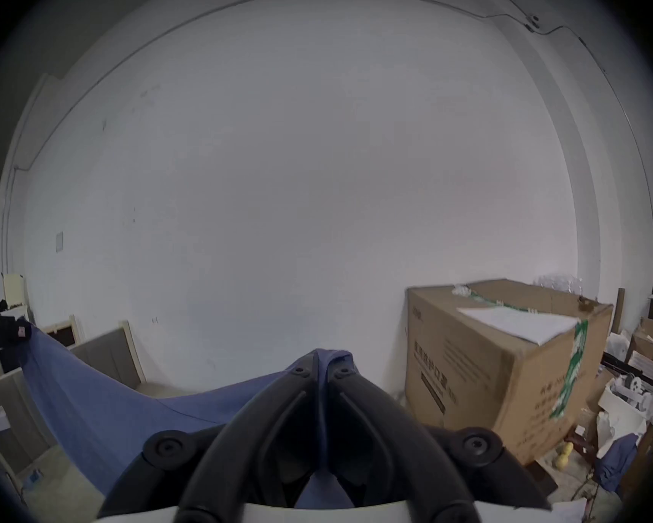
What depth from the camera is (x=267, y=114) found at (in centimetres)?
82.3

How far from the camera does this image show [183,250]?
863 millimetres

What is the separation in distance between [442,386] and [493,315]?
25.0cm

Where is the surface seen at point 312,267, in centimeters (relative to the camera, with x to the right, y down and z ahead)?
(-5.5, 2.5, 86.2)

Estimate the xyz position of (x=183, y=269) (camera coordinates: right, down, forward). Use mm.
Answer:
(-669, 32, 868)

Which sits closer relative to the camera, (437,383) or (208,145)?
(437,383)

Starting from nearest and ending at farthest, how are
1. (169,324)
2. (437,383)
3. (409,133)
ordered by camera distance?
(437,383) < (409,133) < (169,324)

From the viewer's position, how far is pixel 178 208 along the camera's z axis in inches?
33.55

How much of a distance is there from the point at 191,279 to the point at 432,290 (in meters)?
1.04

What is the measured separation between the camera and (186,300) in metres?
0.88

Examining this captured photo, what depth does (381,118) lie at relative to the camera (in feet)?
2.66

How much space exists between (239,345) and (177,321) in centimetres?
35.8

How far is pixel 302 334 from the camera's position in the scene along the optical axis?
877 millimetres

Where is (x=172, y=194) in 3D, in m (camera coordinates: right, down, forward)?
(-0.745, -0.331, 0.848)

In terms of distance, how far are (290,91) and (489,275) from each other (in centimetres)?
127.5

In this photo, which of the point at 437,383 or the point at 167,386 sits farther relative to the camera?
the point at 167,386

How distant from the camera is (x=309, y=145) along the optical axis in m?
0.83

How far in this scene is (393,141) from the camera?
81.9cm

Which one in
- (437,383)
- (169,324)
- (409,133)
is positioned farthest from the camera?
(169,324)

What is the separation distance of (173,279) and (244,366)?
539mm

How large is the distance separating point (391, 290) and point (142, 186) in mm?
1363

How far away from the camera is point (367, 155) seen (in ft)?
2.71
